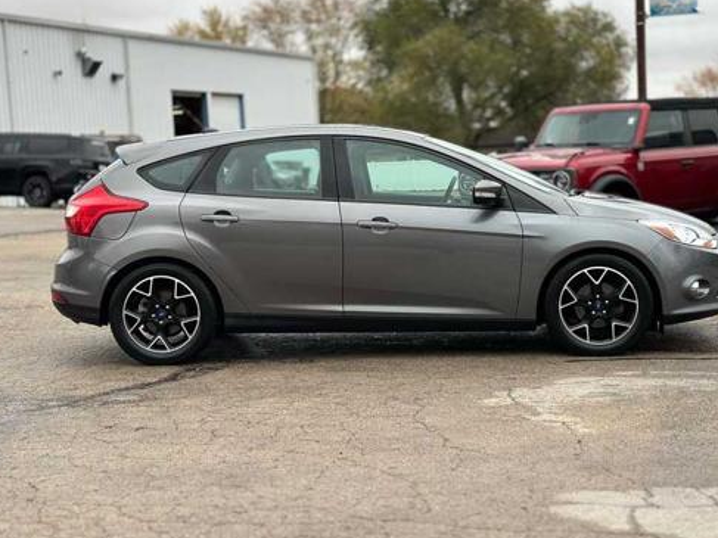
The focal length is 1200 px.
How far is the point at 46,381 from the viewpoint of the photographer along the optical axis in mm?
7638

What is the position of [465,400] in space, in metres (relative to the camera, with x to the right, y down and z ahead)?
(0.58, 0.72, 6.55)

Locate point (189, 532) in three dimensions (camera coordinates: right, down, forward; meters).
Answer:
(-0.63, 0.99, 4.51)

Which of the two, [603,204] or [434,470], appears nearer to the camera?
[434,470]

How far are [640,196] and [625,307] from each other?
6886 mm

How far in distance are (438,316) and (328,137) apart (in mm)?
1380

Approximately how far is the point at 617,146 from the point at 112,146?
19.6 meters

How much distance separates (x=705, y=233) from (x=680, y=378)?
4.39 ft

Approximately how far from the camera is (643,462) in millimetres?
5223

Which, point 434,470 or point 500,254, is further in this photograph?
point 500,254

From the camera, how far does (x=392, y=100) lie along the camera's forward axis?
2611 inches

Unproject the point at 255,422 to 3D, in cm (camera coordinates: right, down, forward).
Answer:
(-53, 79, 623)

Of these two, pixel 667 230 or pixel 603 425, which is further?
pixel 667 230

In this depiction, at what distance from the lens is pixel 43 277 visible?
13502 mm

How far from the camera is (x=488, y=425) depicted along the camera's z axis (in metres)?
5.96

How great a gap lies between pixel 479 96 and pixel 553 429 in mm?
63083

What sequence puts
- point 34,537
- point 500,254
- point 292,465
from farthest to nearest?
point 500,254, point 292,465, point 34,537

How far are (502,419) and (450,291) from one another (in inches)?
68.9

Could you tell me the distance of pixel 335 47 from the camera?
247 feet

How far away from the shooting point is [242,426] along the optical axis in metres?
6.14

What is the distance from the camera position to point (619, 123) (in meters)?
14.9

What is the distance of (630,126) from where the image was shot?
1484 centimetres

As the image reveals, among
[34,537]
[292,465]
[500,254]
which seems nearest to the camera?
[34,537]
